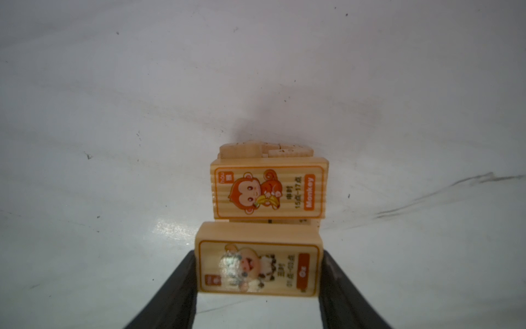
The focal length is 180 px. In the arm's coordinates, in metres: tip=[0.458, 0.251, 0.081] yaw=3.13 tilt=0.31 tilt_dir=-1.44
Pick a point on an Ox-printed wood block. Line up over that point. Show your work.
Ox-printed wood block: pixel (256, 271)
Where the gripper would land: (254, 260)
Error right in the picture ≈ 0.001 m
Error up in the picture ≈ 0.001 m
Picture right, in the arm's axes = (cos(yaw), sin(yaw)) = (cos(3.13), sin(3.13)) = (-1.000, 0.012)
Picture up, in the arm's axes = (-sin(yaw), cos(yaw)) = (-0.012, -1.000)
Move = error right · picture right + error up · picture up = 0.001 · (-1.000, 0.012) + 0.001 · (-0.012, -1.000) = (-0.001, -0.001) m
Target = tip + move = (0.458, 0.251) + (-0.001, -0.001) = (0.457, 0.250) m
Length of the move = √((-0.001)² + (-0.001)²) = 0.001 m
Already lined up (within 0.02 m)? 0.001 < 0.02, so yes
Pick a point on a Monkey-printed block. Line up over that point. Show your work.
Monkey-printed block: pixel (268, 192)
Where the gripper would land: (254, 260)
Error right in the picture ≈ 0.007 m
Error up in the picture ≈ 0.032 m
Picture right, in the arm's axes = (cos(yaw), sin(yaw)) = (cos(3.13), sin(3.13)) = (-1.000, 0.012)
Picture up, in the arm's axes = (-sin(yaw), cos(yaw)) = (-0.012, -1.000)
Move = error right · picture right + error up · picture up = 0.007 · (-1.000, 0.012) + 0.032 · (-0.012, -1.000) = (-0.007, -0.032) m
Target = tip + move = (0.458, 0.251) + (-0.007, -0.032) = (0.451, 0.219) m
Length of the move = √((-0.007)² + (-0.032)²) = 0.033 m
Already lined up (within 0.02 m)? 0.033 ≥ 0.02, so no
